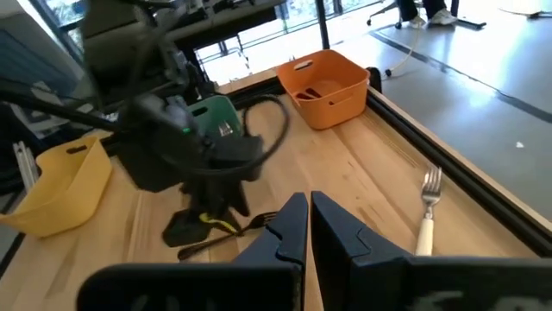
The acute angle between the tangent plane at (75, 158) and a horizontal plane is 69 degrees.
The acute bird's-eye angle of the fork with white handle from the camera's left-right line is 65 degrees.
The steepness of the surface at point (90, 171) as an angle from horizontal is 82 degrees.
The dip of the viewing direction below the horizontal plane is 39 degrees.
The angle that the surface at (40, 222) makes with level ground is 84 degrees.
